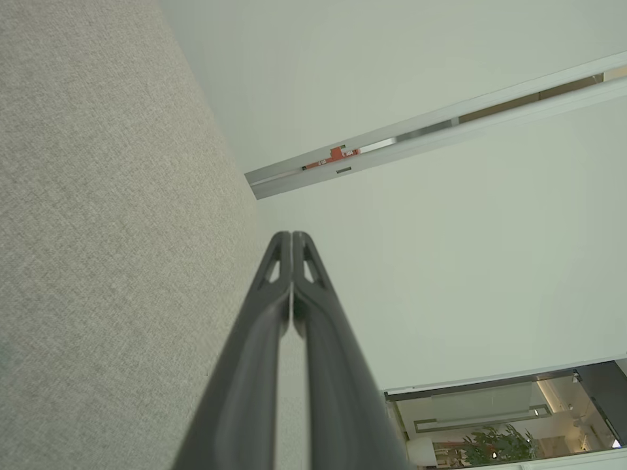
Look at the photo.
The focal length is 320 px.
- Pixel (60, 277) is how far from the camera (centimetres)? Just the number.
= 15.4
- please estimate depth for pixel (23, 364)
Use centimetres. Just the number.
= 13.0
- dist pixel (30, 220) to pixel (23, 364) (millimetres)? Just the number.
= 69
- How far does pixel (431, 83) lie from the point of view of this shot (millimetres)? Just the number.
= 658
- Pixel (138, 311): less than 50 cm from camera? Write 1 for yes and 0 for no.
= 1
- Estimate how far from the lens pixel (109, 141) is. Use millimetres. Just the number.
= 203
